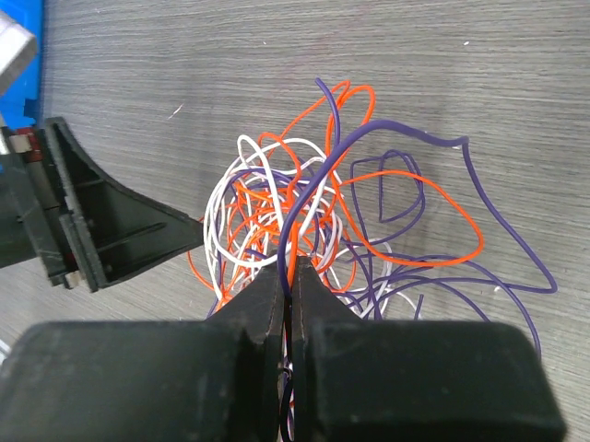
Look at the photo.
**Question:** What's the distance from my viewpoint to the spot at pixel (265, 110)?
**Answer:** Approximately 29.5 centimeters.

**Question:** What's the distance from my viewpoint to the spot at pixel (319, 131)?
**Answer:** Approximately 27.2 centimeters.

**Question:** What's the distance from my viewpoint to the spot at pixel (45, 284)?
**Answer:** Approximately 48.1 centimeters.

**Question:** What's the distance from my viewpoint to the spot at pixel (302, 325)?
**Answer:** Approximately 7.5 centimeters.

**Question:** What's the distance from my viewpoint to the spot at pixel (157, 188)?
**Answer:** Approximately 36.3 centimeters.

